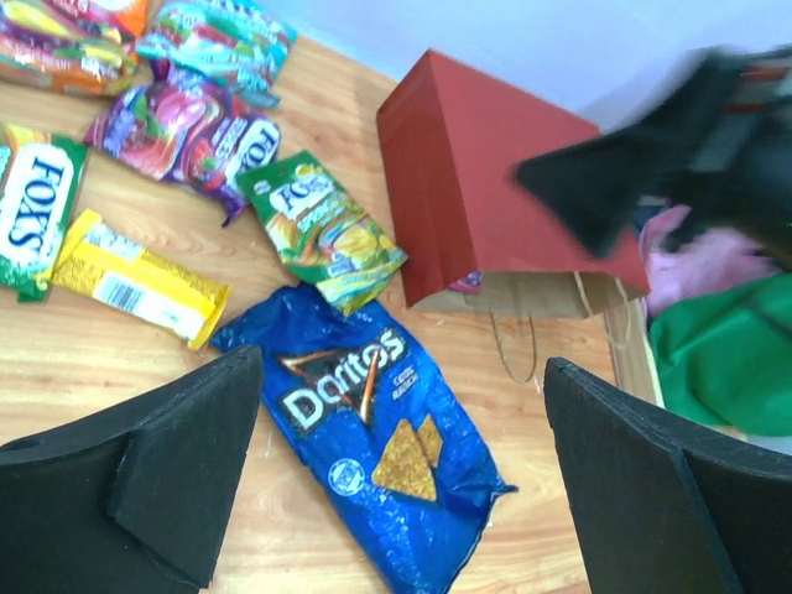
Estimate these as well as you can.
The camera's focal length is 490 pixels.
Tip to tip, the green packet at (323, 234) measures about 16.5 cm.
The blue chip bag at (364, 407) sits 43.5 cm from the camera.
